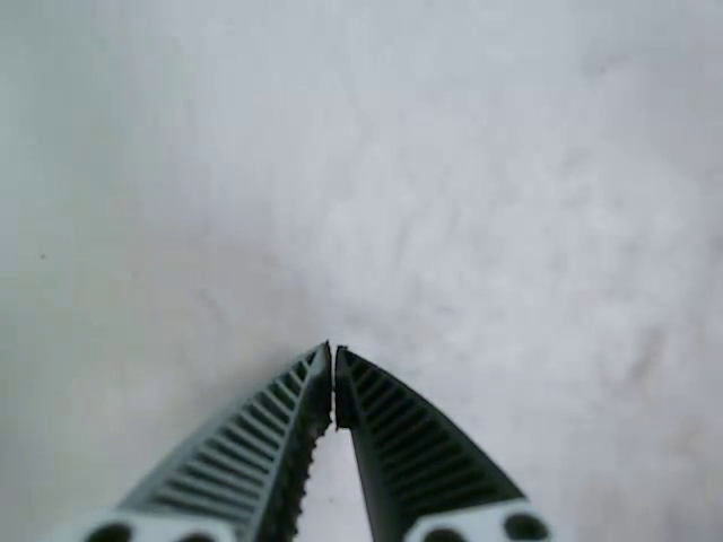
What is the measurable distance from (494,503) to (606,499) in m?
0.065

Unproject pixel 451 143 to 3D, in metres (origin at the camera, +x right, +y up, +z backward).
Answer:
(0.022, 0.031, -0.122)

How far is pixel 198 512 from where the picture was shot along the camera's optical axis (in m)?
0.080

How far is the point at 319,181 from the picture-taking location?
124 mm

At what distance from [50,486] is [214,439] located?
7.6 centimetres

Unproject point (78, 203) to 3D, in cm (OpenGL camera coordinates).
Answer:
(-7.1, 1.7, -12.8)

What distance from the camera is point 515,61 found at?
119 millimetres

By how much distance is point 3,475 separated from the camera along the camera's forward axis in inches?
5.38

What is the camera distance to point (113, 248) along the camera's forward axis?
0.422 ft

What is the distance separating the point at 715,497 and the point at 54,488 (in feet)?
0.559

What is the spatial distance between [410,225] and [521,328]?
0.037 meters

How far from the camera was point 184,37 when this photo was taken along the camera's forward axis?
123 mm

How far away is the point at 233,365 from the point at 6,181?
74mm

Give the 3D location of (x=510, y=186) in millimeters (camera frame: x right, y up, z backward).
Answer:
(36, 21, -122)

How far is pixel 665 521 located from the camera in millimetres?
128

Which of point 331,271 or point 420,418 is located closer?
point 420,418

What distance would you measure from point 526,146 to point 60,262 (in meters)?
0.119

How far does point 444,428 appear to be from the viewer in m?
0.097

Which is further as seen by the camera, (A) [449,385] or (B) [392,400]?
(A) [449,385]

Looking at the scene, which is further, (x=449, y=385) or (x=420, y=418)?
(x=449, y=385)

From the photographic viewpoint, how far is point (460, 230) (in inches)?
4.86
